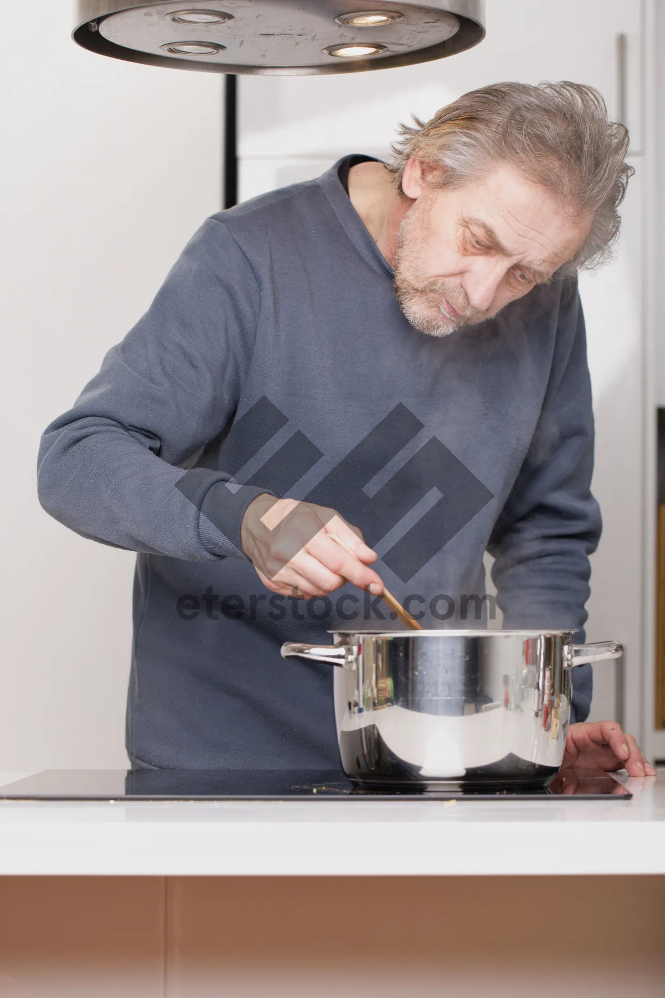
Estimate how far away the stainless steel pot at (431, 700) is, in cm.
269.9
